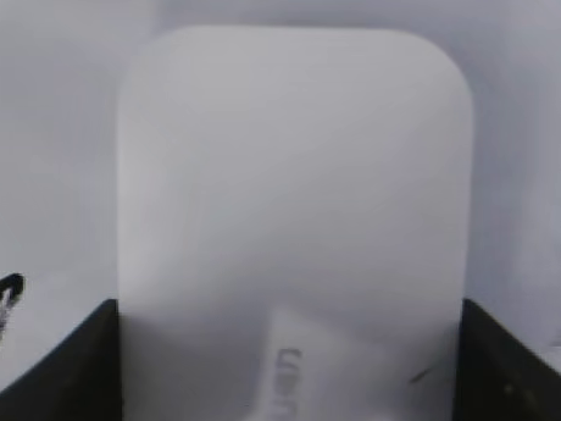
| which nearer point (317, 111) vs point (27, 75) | point (317, 111) |
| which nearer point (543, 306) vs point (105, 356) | point (105, 356) |
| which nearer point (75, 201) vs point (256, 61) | point (256, 61) |
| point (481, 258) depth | 5 inches |
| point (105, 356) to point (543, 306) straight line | 4 inches |
